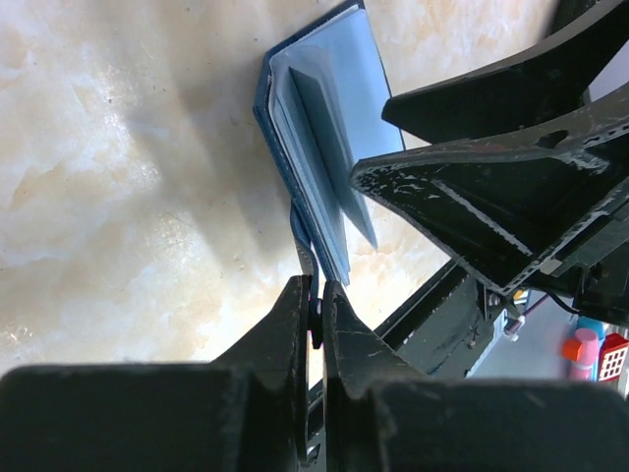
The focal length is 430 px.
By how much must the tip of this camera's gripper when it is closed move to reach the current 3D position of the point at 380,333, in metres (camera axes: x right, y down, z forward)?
(0.052, 0.057, 0.182)

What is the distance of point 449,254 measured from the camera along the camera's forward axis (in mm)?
177

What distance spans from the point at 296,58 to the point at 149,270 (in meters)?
0.118

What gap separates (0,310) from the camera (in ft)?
0.486

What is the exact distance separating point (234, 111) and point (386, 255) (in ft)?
0.536

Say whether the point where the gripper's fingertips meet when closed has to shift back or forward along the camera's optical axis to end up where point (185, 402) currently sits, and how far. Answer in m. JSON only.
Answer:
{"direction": "back", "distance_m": 0.118}

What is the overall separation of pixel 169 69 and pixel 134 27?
0.020m

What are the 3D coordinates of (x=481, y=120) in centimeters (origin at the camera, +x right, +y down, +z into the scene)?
(8.2, -5.7, 20.8)

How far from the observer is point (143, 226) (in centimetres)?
18.0

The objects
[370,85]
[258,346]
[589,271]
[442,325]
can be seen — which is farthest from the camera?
[589,271]

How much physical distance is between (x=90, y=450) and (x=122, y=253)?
0.159m

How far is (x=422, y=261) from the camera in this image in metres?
0.354

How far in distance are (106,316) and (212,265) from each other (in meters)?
0.052

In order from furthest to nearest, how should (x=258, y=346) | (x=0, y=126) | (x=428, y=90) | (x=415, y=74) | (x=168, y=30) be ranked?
(x=415, y=74)
(x=428, y=90)
(x=168, y=30)
(x=0, y=126)
(x=258, y=346)

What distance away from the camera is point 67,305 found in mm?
163

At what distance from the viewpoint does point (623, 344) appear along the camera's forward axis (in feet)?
2.726

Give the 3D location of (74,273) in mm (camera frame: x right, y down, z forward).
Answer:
(-93, 15, 163)

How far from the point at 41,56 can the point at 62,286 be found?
82 millimetres

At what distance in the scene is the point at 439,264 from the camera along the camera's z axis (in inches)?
14.81

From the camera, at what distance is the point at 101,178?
164 millimetres

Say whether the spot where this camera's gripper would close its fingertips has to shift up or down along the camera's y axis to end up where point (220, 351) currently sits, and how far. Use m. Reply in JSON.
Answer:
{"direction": "down", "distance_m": 0.041}

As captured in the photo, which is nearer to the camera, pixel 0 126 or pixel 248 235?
pixel 0 126

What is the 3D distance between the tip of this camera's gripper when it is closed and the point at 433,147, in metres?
0.073

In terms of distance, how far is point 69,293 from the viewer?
0.163 meters

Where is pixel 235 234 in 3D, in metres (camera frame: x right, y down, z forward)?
(-0.040, -0.001, 0.214)

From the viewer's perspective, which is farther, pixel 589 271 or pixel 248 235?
pixel 589 271
